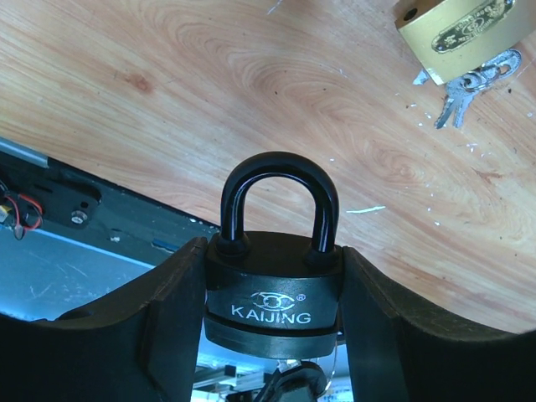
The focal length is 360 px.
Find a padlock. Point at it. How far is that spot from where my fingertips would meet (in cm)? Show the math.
Where the fingertips would meet: pixel (274, 249), depth ≈ 14.9 cm
Padlock: pixel (273, 271), depth ≈ 13.2 cm
Ahead = object depth − fingertip depth = 13.2 − 14.9 = -1.7 cm
Right of the fingertips ≈ 0.0 cm
Down from the fingertips ≈ 0.6 cm
Distance = √(ahead² + right² + down²) = √((-1.7)² + 0.0² + 0.6²) = 1.8 cm
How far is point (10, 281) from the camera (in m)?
0.503
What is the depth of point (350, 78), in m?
0.217
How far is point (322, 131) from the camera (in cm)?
25.2
